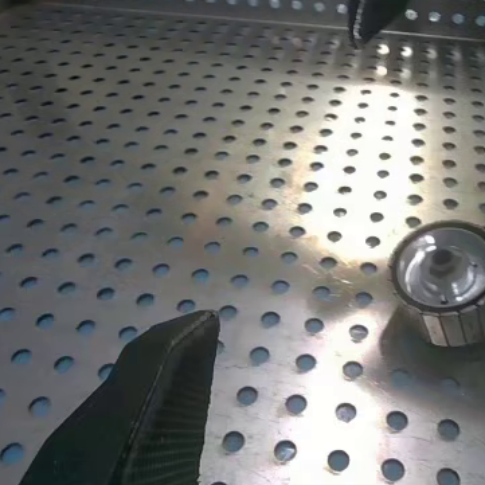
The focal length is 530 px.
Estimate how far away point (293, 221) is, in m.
0.217
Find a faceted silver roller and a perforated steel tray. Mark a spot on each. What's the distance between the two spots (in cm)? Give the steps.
Faceted silver roller: at (448, 268), depth ≈ 16.6 cm
Perforated steel tray: at (104, 171), depth ≈ 23.8 cm
Offset in the image plane ≈ 14.4 cm
Depth offset = 23.8 − 16.6 = 7.2 cm
Straight-line distance = √(offset in the image plane² + depth offset²) = √(14.4² + 7.2²) = 16.1 cm
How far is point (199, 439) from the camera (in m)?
0.091
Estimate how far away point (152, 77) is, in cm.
29.7
